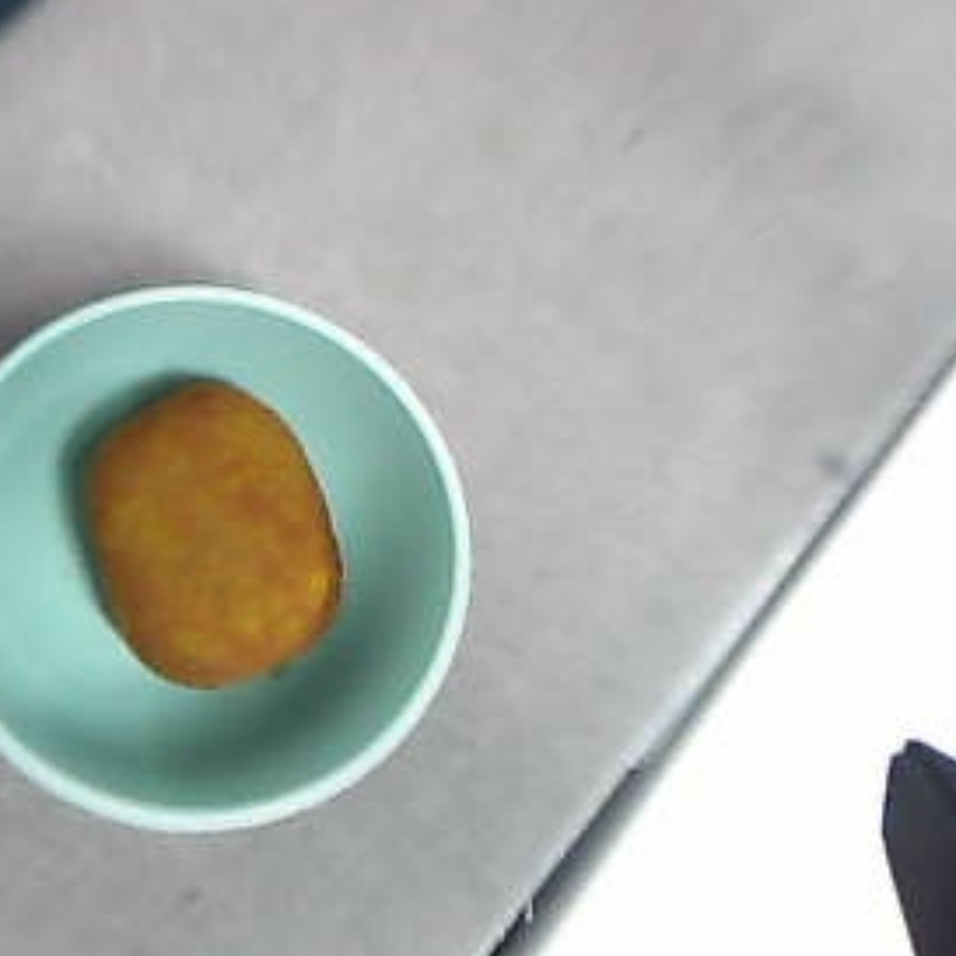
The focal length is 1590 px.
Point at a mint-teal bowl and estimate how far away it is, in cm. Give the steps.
Position in the image: (148, 751)
Edges: (192, 288), (192, 828)
Apparent size = 828 - 288 = 540 px
Actual size ~ 12.1 cm
Depth = focal length * actual size / apparent size = 1590 * 12.1 / 540 = 35.6 cm
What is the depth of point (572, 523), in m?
0.423
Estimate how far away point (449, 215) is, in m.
0.440
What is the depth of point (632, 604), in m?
0.420
